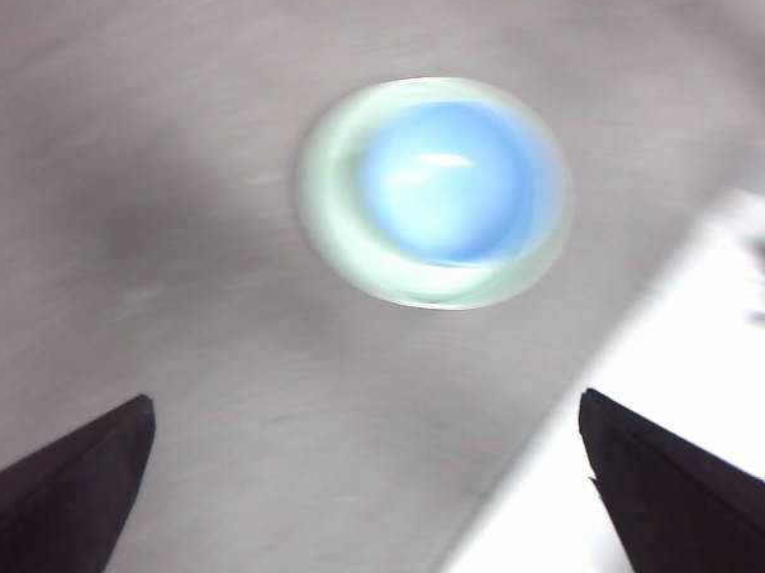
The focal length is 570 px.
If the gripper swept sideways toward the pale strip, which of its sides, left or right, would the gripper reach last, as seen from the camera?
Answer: Right.
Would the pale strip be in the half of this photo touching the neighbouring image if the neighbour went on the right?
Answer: Yes.
